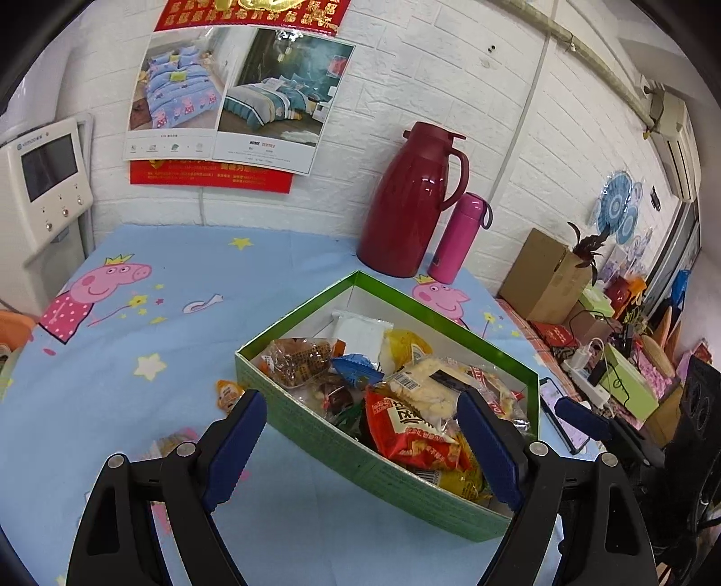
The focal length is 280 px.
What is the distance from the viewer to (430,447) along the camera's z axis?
7.75 inches

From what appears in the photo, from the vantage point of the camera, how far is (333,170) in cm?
49.2

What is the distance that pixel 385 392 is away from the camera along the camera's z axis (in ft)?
0.782

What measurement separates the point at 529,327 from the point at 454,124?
578mm

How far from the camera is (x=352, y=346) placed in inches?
11.57

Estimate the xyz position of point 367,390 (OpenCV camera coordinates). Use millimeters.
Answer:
(5, 65, 237)

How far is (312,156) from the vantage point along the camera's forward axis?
443mm

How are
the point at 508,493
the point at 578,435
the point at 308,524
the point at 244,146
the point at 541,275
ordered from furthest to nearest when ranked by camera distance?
the point at 541,275
the point at 244,146
the point at 578,435
the point at 308,524
the point at 508,493

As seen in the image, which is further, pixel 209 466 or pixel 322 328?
pixel 322 328

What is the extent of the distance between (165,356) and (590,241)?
99.2 cm

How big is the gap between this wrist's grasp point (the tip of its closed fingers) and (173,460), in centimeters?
9.0

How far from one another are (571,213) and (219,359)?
101.9 centimetres

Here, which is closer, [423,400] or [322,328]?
[423,400]

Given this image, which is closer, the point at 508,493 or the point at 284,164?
the point at 508,493

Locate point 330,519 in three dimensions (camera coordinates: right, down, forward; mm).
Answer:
(-25, 164, 180)

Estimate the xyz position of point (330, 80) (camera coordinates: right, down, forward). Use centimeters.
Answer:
(-5.4, -40.7, 35.2)

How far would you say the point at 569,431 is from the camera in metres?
0.305

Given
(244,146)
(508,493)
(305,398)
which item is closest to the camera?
(508,493)

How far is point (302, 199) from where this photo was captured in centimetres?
51.7

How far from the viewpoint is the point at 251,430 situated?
0.302ft

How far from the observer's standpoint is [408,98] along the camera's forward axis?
0.415m

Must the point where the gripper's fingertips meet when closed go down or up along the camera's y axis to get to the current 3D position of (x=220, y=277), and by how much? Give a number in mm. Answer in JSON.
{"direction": "up", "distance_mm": 92}

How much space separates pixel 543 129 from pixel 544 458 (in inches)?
30.99

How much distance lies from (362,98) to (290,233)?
0.315 meters

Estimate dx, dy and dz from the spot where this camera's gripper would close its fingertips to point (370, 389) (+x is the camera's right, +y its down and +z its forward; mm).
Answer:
(8, 30, 109)

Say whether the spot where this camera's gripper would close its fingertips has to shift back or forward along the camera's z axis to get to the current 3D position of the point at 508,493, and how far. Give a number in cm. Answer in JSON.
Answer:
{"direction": "back", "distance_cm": 7.0}

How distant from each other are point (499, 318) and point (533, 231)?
38.4 centimetres
